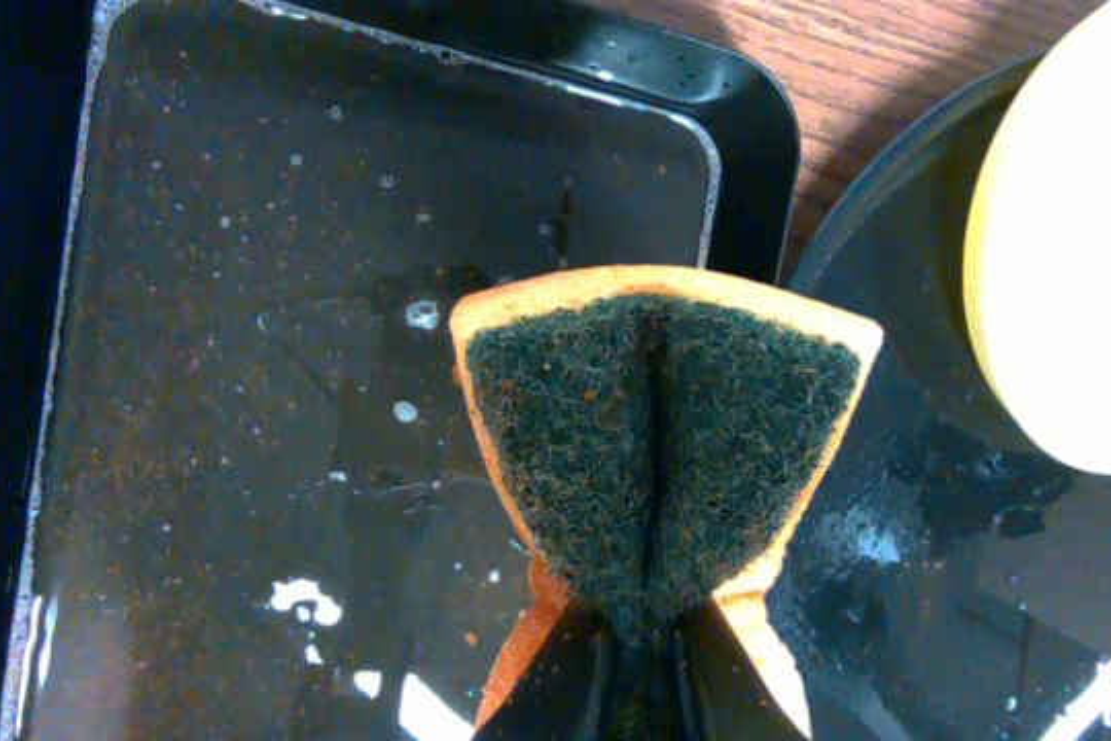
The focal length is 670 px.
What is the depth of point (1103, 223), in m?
0.239
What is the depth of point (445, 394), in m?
0.198
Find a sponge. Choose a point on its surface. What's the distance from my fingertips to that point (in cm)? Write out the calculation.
Where the fingertips would meet: pixel (631, 608), depth ≈ 9.5 cm
Sponge: pixel (663, 379), depth ≈ 8.2 cm
Forward = object depth − fingertip depth = 8.2 − 9.5 = -1.3 cm
Right of the fingertips ≈ 0.4 cm
Down from the fingertips ≈ -3.3 cm
Straight-line distance = √(forward² + right² + down²) = √((-1.3)² + 0.4² + (-3.3)²) = 3.6 cm
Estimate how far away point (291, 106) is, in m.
0.178
